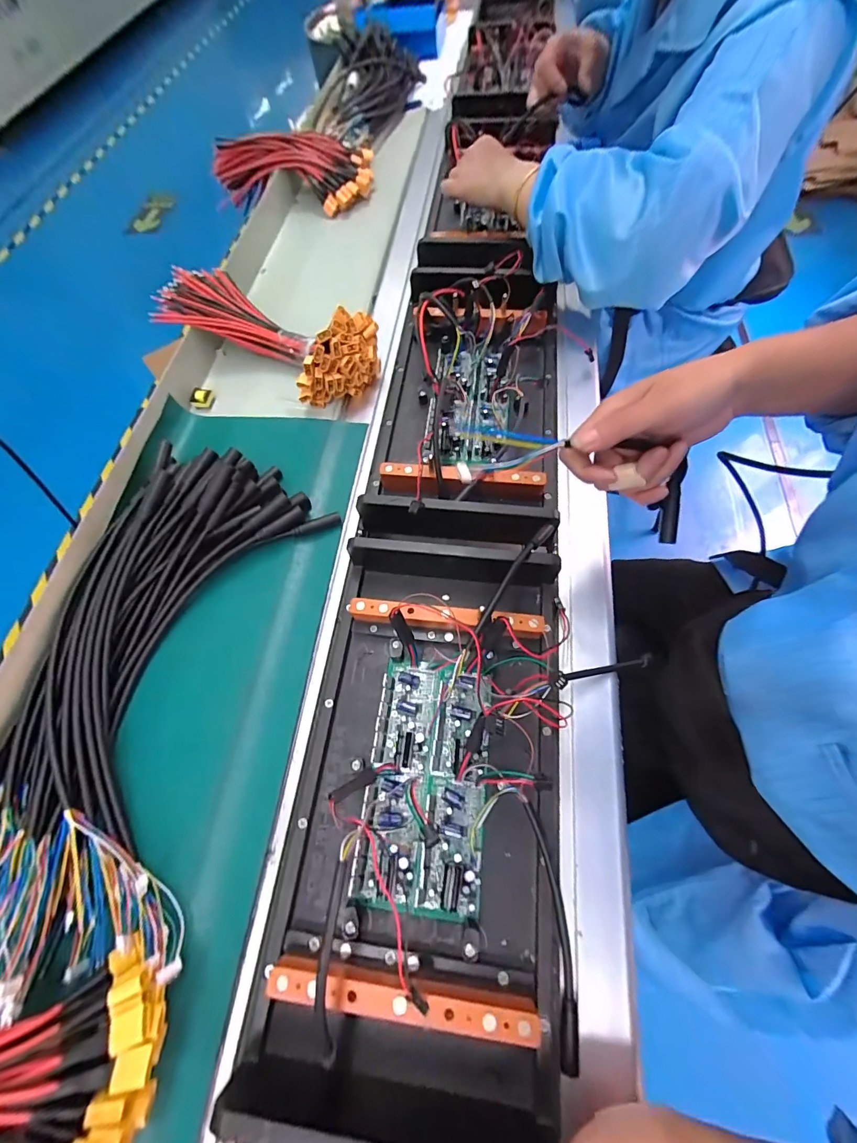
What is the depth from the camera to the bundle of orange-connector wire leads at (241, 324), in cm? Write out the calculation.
Edge pixels: (155, 302), (380, 372)
Real size across the line of sight ≈ 28.0 cm
Size in the image = √((380 − 155)² + (372 − 302)²) = 236 px
Focal length ≈ 420 px
Depth = focal length × real size ÷ size in the image = 420 × 28.0 ÷ 236 = 49.8 cm
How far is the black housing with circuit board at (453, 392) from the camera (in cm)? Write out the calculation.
Edge pixels: (513, 252), (513, 544)
Real size across the line of sight ≈ 32.8 cm
Size in the image = 544 − 252 = 292 px
Depth = focal length × real size ÷ size in the image = 420 × 32.8 ÷ 292 = 47.2 cm
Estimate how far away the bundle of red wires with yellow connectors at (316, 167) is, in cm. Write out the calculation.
Edge pixels: (213, 159), (373, 181)
Real size across the line of sight ≈ 26.5 cm
Size in the image = √((373 − 213)² + (181 − 159)²) = 162 px
Depth = focal length × real size ÷ size in the image = 420 × 26.5 ÷ 162 = 68.7 cm
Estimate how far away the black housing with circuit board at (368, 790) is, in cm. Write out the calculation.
Edge pixels: (396, 518), (392, 1142)
Real size across the line of sight ≈ 47.6 cm
Size in the image = √((396 − 392)² + (1142 − 518)²) = 624 px
Depth = focal length × real size ÷ size in the image = 420 × 47.6 ÷ 624 = 32.0 cm
